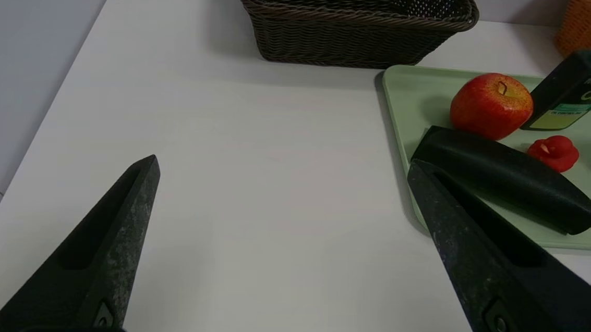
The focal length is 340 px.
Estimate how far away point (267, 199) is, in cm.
35.3
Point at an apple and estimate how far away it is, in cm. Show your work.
Location: (492, 102)
Endpoints: (483, 136), (502, 74)
Apparent size = √((502 − 483)² + (136 − 74)²) = 65 px
True size ≈ 7.1 cm
Distance = focal length × true size / apparent size = 340 × 7.1 / 65 = 37.1 cm
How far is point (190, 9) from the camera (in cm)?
54.2
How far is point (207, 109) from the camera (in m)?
0.42
